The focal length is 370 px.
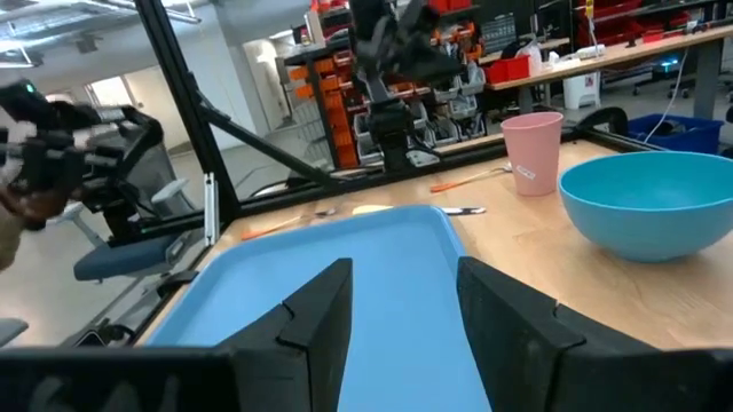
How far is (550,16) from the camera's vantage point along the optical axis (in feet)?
11.429

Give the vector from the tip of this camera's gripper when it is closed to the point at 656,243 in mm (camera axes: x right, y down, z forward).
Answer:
(232, 11, 199)

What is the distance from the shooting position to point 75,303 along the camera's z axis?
2.367 m

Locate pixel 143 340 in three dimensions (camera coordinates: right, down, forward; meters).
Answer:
(-0.264, 0.156, 0.433)

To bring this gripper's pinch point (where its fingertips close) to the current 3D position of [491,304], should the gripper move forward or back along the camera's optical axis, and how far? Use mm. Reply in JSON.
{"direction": "back", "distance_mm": 27}

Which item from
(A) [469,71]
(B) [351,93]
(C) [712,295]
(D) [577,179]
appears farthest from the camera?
(B) [351,93]

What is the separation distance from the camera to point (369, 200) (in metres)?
0.683

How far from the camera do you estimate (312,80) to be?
2518 millimetres

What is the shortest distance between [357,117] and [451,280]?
2251 millimetres

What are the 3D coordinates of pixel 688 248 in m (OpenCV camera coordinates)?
(0.269, 0.034, 0.308)

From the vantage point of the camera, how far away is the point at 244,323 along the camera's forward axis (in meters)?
0.414

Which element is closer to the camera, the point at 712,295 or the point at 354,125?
the point at 712,295

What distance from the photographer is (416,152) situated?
2.558 ft

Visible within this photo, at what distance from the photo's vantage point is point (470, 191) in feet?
1.999

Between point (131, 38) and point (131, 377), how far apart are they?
5.598 m

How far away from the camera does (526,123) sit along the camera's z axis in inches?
21.29

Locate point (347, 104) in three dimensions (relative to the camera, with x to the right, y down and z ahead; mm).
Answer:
(-140, -717, 2575)

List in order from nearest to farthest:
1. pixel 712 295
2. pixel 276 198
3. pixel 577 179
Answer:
pixel 712 295 → pixel 577 179 → pixel 276 198

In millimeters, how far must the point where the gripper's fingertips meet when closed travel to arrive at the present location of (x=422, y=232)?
413

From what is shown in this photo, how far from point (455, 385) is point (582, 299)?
145 millimetres

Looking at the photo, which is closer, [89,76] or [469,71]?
[469,71]

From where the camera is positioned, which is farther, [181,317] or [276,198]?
[276,198]

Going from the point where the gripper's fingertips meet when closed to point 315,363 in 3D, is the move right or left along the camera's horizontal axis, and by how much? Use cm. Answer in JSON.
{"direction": "left", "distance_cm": 1.9}

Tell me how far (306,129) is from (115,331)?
98.73 inches

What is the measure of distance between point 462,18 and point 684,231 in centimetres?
208.5

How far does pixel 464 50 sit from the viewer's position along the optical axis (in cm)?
209.1

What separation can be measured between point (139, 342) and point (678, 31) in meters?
3.323
